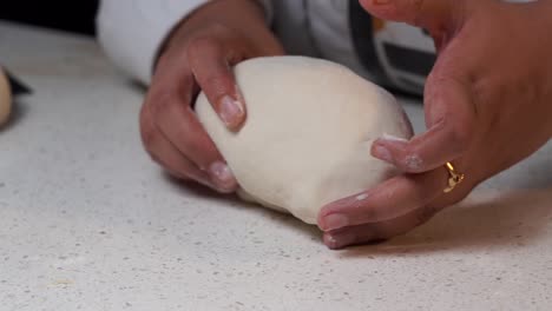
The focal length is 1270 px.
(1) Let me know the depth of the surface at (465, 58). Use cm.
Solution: 72.3cm.
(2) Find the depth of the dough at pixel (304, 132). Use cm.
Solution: About 74.3cm from the camera.
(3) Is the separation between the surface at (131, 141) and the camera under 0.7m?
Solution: No
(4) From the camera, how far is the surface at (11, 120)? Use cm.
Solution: It's 99.1cm away.
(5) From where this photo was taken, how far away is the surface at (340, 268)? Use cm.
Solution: It's 72.0cm away.
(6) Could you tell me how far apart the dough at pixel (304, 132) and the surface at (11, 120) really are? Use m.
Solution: Approximately 0.334m.
